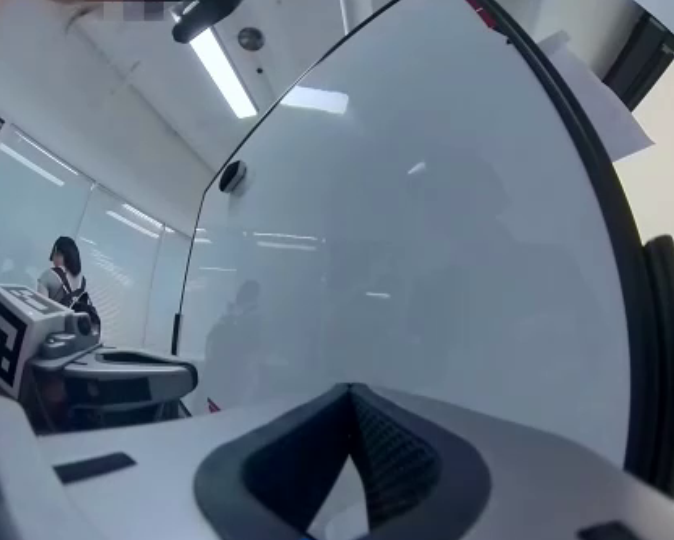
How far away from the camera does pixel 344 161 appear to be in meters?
0.330

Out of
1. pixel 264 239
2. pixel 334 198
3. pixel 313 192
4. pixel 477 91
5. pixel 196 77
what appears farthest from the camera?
pixel 196 77

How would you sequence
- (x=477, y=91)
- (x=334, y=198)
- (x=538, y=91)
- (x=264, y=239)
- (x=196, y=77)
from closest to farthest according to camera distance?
(x=538, y=91)
(x=477, y=91)
(x=334, y=198)
(x=264, y=239)
(x=196, y=77)

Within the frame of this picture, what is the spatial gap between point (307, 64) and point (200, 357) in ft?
8.104

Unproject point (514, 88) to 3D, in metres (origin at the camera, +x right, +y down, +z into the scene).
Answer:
(0.170, -0.176, 0.168)

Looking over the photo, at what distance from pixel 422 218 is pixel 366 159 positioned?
0.126m

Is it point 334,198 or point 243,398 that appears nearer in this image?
point 334,198

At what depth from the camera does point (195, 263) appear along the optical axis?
0.864m

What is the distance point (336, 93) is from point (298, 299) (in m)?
0.380

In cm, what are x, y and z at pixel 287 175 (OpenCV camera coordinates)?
(-9.7, -18.2, 45.0)

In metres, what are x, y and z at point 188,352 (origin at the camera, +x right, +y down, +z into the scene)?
(-0.492, 0.274, 0.721)

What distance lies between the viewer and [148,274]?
257.2 centimetres

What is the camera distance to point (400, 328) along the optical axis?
21.7 centimetres

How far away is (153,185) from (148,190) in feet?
0.306

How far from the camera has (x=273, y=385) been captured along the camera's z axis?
0.344 m

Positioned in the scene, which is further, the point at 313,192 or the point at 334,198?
the point at 313,192

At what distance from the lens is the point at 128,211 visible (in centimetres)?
232.9

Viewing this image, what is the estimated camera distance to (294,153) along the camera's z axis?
0.453 m

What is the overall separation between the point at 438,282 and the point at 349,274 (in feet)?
0.353

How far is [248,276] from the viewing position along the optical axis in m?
0.478

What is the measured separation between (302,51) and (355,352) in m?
2.529

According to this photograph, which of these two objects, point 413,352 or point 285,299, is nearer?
point 413,352

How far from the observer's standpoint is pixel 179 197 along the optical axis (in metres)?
2.923
